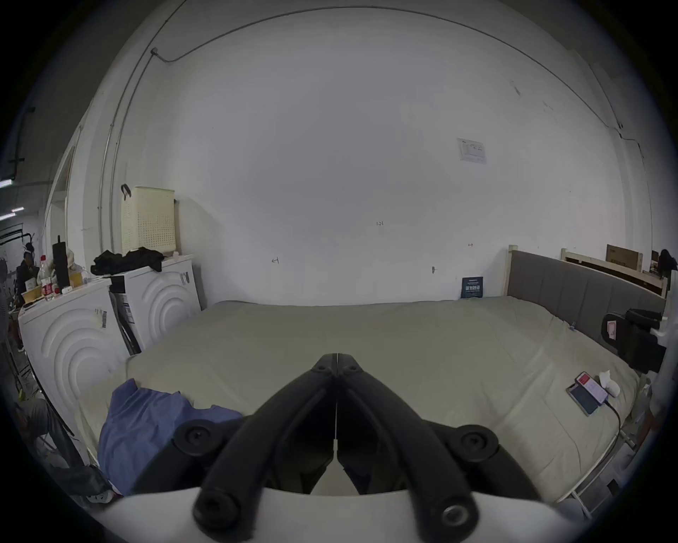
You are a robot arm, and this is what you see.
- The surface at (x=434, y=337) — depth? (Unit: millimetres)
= 725
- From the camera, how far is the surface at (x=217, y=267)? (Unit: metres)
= 1.264
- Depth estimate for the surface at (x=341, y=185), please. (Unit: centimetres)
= 110.9
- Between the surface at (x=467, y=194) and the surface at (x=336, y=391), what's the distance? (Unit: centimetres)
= 139.8
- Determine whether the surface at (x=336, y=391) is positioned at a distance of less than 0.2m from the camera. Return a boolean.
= true
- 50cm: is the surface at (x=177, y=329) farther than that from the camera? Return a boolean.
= true
